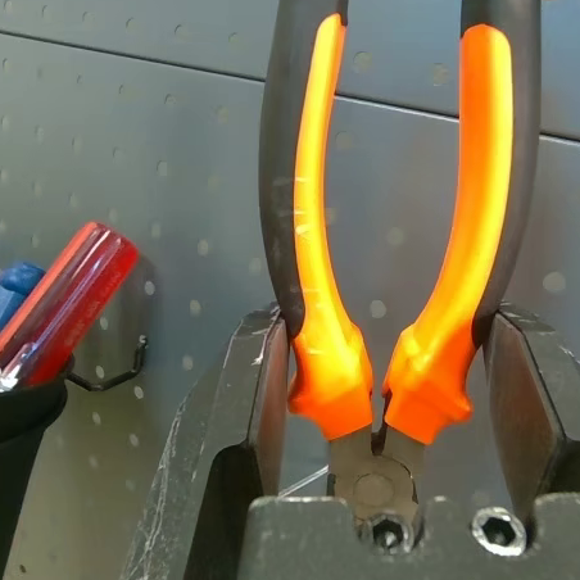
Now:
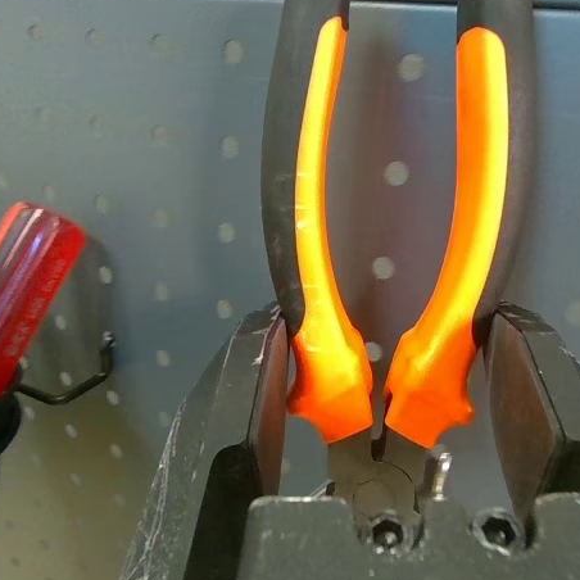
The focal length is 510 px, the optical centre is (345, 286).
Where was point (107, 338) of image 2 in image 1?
[142, 340]
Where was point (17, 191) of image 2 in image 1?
[86, 211]
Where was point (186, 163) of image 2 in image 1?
[229, 206]
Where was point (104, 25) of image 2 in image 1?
[179, 91]
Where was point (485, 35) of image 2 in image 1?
moved
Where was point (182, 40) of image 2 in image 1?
[239, 111]
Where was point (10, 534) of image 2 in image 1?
[28, 507]
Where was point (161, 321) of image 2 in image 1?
[190, 331]
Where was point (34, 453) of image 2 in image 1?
[59, 435]
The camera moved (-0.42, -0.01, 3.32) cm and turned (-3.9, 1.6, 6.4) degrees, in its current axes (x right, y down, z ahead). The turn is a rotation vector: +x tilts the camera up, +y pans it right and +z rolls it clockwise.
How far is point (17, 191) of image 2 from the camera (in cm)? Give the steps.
Same point in image 1: (86, 211)
Lens distortion: small
Without the rotation = (86, 211) rotated by (3.9, -1.6, -6.4) degrees = (56, 205)
Disparity in x = 56 − 17 = 39 px
Pixels from centre = 56 − 345 = -289 px
Depth = (focal length × move right − pixels from centre × move ahead) ÷ disparity = (510 × (-0.42) − (-289) × 3.32) ÷ 39 = (-214.2 − (-959.48)) ÷ 39 = 745.28 ÷ 39 = 19.1 cm
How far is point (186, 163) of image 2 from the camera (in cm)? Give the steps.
Same point in image 1: (229, 206)
Lens distortion: small
Without the rotation = (229, 206) rotated by (3.9, -1.6, -6.4) degrees = (202, 184)
Disparity in y = 184 − 163 = 21 px
Pixels from centre = 184 − 286 = -102 px
Depth = (focal length × move down − pixels from centre × move ahead) ÷ disparity = (510 × (-0.01) − (-102) × 3.32) ÷ 21 = (-5.1 − (-338.64)) ÷ 21 = 333.54 ÷ 21 = 15.9 cm
